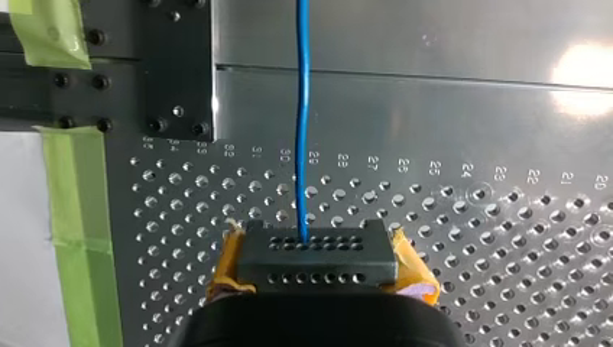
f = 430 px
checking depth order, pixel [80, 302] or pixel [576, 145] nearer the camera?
pixel [576, 145]
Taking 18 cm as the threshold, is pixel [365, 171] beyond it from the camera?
yes
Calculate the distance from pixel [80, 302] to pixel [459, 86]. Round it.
34 cm
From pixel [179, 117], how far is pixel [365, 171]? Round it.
13 cm
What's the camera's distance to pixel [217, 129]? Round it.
30 cm
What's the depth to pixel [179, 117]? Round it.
30 cm
